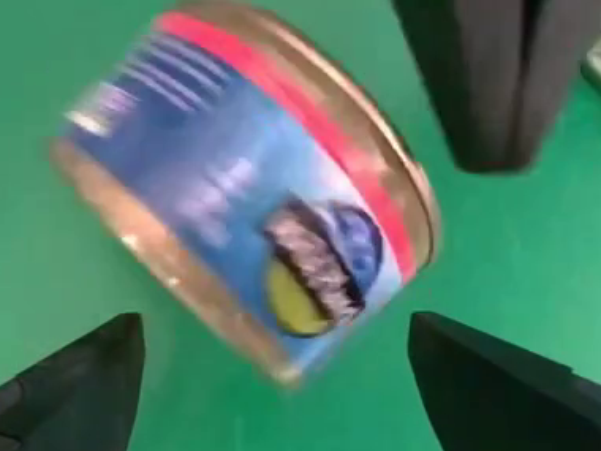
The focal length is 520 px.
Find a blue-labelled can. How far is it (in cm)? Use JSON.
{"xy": [242, 197], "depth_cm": 7.7}
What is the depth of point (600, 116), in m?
0.179
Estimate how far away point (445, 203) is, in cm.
16.6
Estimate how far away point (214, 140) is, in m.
0.078
